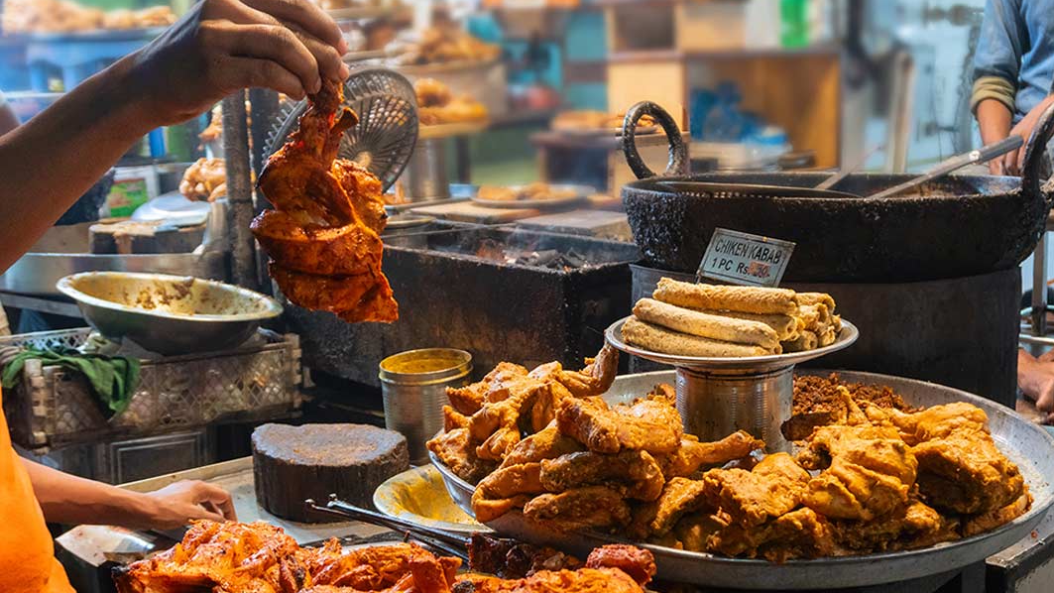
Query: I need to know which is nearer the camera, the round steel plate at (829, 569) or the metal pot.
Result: the round steel plate
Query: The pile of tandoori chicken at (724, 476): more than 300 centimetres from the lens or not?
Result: no
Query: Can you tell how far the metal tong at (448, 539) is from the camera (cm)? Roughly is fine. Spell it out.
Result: one hundred forty-six centimetres
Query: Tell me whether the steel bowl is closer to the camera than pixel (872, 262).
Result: no
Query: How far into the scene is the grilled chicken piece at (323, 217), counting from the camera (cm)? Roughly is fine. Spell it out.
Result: one hundred forty-two centimetres
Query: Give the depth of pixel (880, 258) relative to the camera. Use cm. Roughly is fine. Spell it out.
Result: one hundred eighty centimetres
